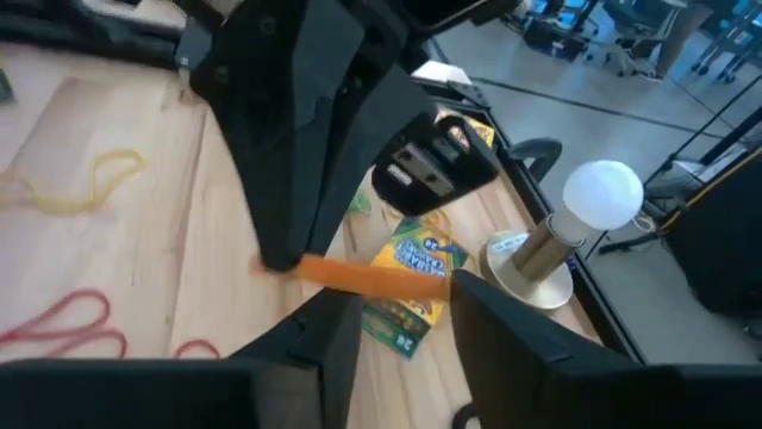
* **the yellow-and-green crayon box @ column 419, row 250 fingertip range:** 9.9 in
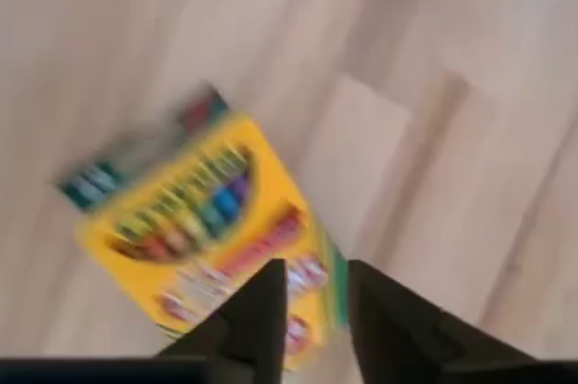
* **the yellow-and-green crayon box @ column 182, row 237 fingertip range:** 2.3 in
